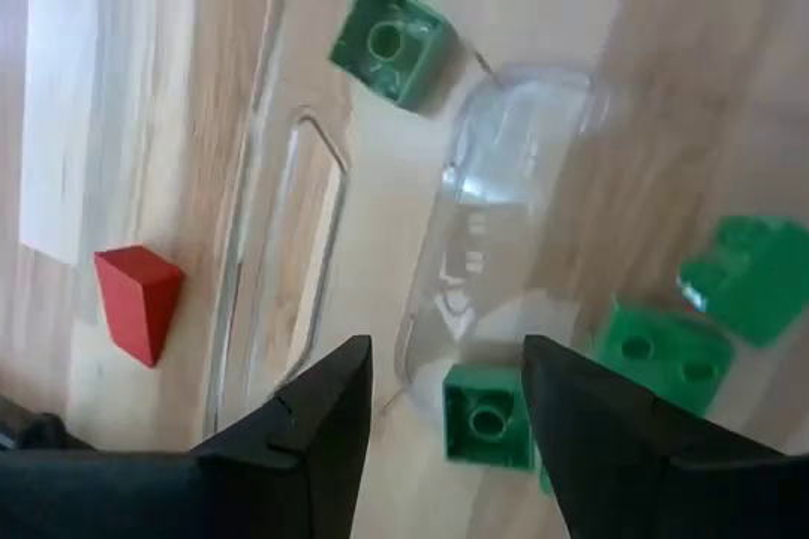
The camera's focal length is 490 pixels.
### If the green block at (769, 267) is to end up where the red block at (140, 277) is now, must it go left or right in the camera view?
Left

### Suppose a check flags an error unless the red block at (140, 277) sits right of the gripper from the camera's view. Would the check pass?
No

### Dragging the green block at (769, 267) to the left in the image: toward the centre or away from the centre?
Toward the centre

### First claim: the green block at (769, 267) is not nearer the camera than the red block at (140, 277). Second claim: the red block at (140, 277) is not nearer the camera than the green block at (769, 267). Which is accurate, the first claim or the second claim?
The second claim

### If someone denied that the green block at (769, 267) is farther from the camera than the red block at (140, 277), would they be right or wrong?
Right

